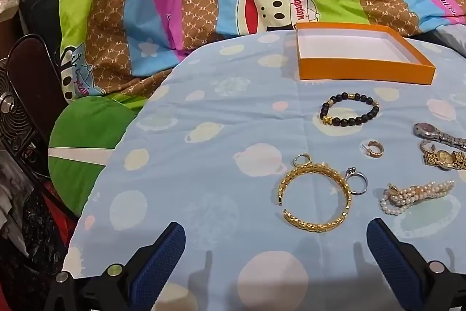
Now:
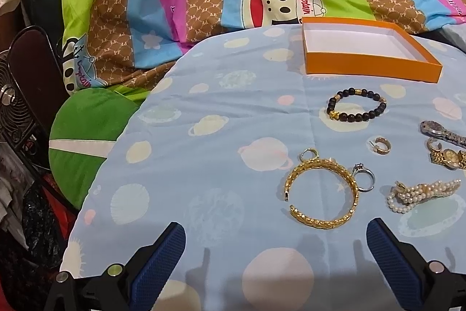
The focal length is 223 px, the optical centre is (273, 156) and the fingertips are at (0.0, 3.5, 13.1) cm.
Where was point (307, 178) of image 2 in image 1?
[301, 183]
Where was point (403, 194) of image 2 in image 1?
[395, 196]
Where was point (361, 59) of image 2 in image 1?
[355, 63]
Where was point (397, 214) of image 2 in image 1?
[390, 216]
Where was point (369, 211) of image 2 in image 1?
[363, 214]
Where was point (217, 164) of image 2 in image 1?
[213, 170]
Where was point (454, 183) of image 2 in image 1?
[447, 184]
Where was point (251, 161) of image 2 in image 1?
[246, 166]
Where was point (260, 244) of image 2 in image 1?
[255, 248]
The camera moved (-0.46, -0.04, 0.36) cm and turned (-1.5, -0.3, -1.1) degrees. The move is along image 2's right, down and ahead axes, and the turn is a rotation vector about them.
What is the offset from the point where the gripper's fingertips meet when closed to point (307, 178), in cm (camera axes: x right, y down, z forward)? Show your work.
In image 1: (301, 183)
Lens distortion: small
With the camera's turn undone = (301, 183) rotated by (1.5, 0.3, 1.1) degrees = (302, 178)
Disparity in x = 302 - 307 = -5 px, too small to triangulate
Depth by eye ~ 18.1 cm
Right of the camera = (x - centre x) * depth / focal length = (307 - 273) * 18.1 / 223 = 2.8 cm
Down from the camera = (y - centre y) * depth / focal length = (178 - 156) * 18.1 / 223 = 1.8 cm
Offset = (right, down, depth) - fingertips = (2.8, 1.8, 18.1) - (0.0, 3.5, 13.1) = (2.8, -1.7, 5.0) cm
Between the fingers? no
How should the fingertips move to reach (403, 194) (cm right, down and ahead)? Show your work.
In image 1: (395, 196)
Lens distortion: too large to triangulate
Depth by eye ~ 15.1 cm
Right of the camera ~ 10.1 cm
Down from the camera ~ 2.9 cm
Offset = (right, down, depth) - fingertips = (10.1, 2.9, 15.1) - (0.0, 3.5, 13.1) = (10.1, -0.6, 2.0) cm
Between the fingers? no
